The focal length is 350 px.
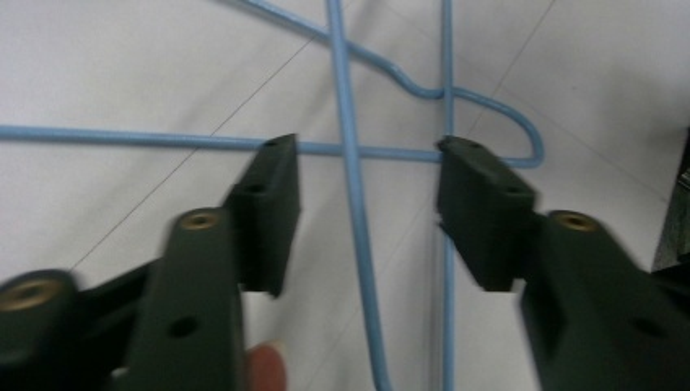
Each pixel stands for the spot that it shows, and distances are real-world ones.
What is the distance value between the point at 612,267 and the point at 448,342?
8.9cm

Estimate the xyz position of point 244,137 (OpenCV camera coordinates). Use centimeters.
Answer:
(-4.3, -2.5, 15.3)

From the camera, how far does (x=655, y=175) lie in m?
0.188

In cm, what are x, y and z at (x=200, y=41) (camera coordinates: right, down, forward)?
(-6.8, -7.3, 16.7)

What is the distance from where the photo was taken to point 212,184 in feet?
0.473

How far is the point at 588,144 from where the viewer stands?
18.8 centimetres

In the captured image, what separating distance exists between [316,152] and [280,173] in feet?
0.230

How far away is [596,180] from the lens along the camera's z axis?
181mm

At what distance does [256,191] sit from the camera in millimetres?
83

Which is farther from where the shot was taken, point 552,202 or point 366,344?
point 552,202

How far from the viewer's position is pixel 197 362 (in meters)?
0.047

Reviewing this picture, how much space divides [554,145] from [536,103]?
26mm

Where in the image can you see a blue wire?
(358, 212)

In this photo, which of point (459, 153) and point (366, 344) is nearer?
point (459, 153)

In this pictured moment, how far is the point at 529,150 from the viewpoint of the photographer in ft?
0.588

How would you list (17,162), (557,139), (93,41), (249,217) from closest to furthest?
(249,217) → (17,162) → (93,41) → (557,139)

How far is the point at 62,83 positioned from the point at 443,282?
0.592 ft

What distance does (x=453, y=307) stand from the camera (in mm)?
145
